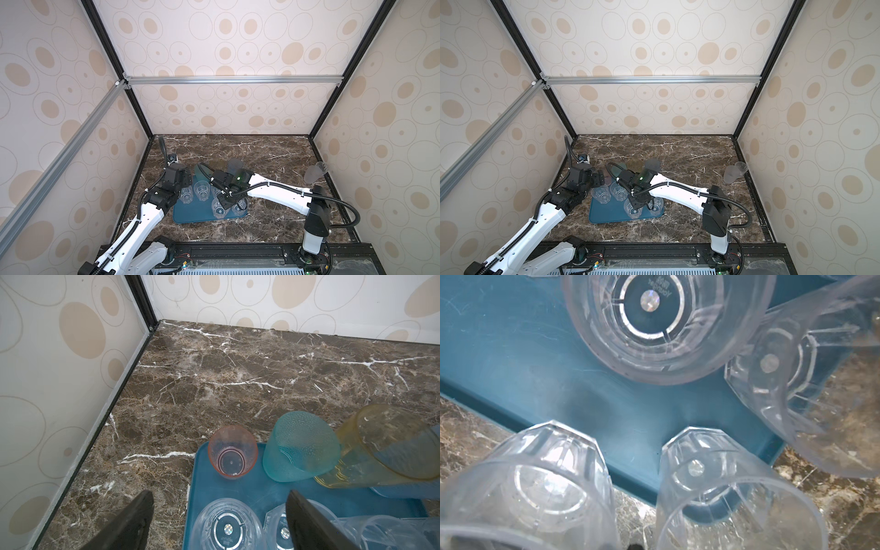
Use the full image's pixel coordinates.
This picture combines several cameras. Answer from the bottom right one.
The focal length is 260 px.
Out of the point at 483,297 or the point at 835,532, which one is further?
the point at 835,532

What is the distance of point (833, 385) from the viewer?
0.195m

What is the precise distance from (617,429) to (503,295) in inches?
4.97

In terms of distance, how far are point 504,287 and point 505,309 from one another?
1.4 centimetres

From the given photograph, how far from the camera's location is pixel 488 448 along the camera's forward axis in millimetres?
206

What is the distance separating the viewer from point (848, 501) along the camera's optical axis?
252mm

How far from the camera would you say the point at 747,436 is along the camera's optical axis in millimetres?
222

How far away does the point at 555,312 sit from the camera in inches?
7.23

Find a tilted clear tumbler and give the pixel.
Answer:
(489, 523)

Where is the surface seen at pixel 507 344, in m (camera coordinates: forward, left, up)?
(0.185, 0.116, 0.049)

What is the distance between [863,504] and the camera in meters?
0.254

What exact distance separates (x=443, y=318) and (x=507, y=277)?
0.192ft

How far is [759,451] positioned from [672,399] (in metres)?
0.080

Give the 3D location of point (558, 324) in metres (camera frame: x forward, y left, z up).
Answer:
(0.186, 0.076, 0.061)

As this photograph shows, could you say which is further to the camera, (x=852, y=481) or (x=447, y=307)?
(x=852, y=481)

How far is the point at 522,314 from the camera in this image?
7.13 inches

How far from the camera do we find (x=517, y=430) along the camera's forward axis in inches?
7.65

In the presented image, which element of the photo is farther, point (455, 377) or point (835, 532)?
point (835, 532)
